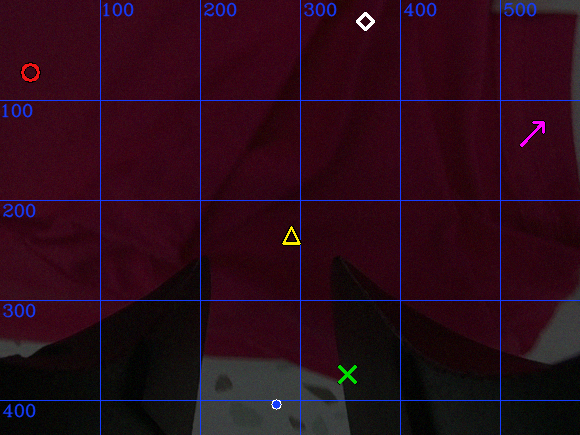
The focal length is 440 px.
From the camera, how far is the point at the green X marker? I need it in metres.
0.119 m
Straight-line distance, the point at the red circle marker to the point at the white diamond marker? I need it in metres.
0.137 m
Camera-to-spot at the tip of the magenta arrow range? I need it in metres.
0.164 m
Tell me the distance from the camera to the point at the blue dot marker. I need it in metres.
0.228 m
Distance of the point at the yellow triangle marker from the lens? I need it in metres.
0.185 m
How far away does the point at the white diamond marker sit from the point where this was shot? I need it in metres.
0.157 m
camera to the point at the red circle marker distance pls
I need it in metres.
0.178 m
